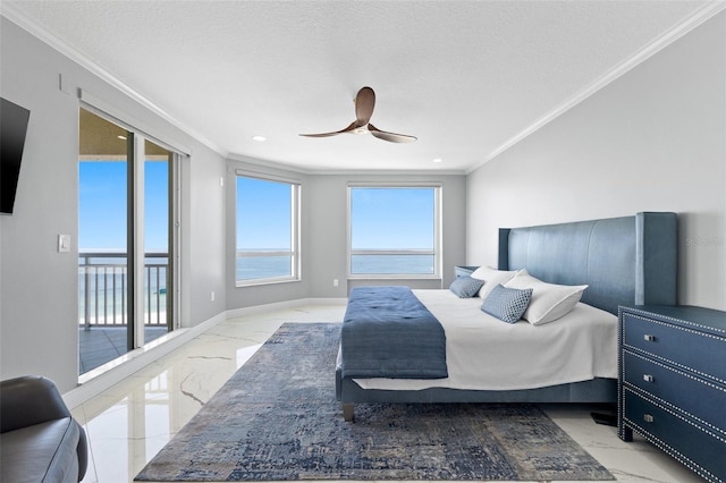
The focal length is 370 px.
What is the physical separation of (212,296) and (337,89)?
3392mm

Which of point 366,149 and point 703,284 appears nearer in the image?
point 703,284

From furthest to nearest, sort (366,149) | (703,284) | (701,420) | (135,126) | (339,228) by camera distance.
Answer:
1. (339,228)
2. (366,149)
3. (135,126)
4. (703,284)
5. (701,420)

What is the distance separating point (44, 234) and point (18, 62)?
1.04 m

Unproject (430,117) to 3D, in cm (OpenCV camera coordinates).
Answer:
(69, -128, 375)

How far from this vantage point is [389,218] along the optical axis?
683 cm

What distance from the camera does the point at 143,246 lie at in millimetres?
3600

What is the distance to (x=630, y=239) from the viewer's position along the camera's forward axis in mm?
2482

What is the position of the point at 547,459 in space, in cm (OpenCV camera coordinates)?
(99, 118, 197)

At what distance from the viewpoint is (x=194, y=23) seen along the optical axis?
2139 millimetres

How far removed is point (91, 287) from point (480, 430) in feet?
15.8

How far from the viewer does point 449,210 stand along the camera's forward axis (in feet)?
21.8

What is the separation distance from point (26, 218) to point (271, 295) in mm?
4069

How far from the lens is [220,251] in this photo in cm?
531

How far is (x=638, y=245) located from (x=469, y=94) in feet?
5.80

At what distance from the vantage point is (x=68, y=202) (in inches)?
101

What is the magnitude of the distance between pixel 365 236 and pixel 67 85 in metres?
4.86

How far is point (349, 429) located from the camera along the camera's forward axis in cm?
229

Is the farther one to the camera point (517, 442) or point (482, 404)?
point (482, 404)

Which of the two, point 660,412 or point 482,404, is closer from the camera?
point 660,412

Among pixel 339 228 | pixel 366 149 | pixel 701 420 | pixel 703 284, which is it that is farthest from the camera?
pixel 339 228

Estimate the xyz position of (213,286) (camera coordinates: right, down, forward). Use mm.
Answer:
(-2068, 621, 5062)

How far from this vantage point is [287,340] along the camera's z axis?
4.26 meters
